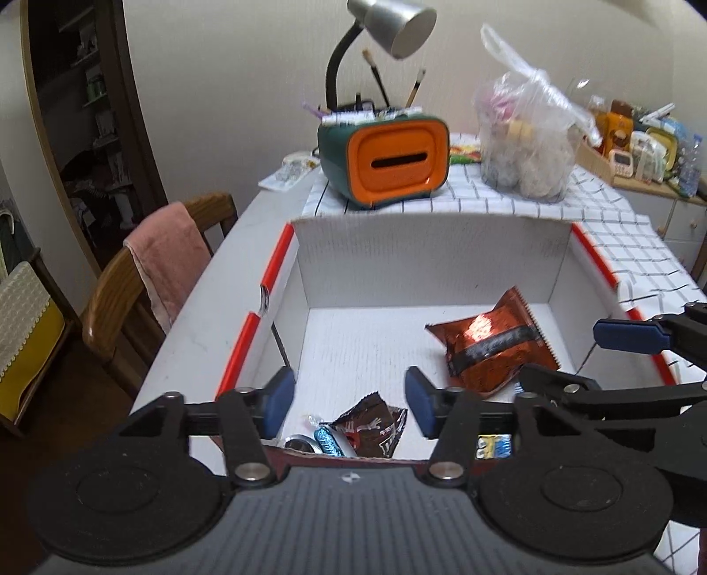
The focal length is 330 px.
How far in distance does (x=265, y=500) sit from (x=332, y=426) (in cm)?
19.7

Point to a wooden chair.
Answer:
(115, 296)

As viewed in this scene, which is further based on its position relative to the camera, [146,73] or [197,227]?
[146,73]

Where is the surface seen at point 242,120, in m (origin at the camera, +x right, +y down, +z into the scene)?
(-0.309, -0.502, 0.828)

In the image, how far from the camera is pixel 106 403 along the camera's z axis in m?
1.102

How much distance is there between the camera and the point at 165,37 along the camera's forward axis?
63.5 cm

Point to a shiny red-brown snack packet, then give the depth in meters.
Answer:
[486, 345], 0.245 meters

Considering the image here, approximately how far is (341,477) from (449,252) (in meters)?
0.274

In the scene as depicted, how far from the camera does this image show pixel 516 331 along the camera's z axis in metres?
0.247

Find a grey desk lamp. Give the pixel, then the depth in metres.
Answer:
(389, 26), 0.452 metres

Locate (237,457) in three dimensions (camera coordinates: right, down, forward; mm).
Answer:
(-24, 35, 62)

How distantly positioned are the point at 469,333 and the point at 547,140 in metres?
0.425

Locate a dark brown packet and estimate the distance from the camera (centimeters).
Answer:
(376, 429), 21.5 centimeters

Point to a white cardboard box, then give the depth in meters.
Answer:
[423, 261], 0.312 meters

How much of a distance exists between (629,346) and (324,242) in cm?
26.2

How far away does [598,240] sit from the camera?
16.57 inches

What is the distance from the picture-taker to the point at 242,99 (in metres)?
0.788

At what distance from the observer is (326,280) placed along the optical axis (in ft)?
1.098

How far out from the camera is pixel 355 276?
1.079 ft

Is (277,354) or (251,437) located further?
(277,354)

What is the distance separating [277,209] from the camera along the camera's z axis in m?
0.571

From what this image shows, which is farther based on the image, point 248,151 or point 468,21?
point 248,151
